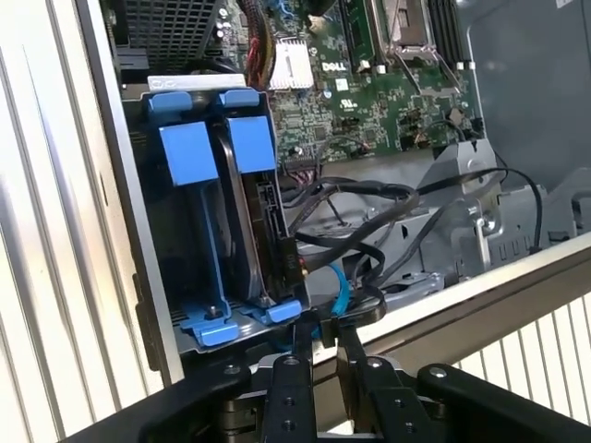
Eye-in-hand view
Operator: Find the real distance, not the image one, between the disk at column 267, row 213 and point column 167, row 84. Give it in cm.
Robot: Approximately 7.4 centimetres.
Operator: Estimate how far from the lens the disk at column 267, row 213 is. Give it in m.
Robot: Roughly 0.181 metres from the viewpoint.
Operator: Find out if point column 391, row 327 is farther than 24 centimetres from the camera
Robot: no
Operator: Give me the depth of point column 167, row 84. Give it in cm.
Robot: I'd say 16.0 centimetres.
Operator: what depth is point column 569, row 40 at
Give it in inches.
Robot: Looks like 13.3 inches.
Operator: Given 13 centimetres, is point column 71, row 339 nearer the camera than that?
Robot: no
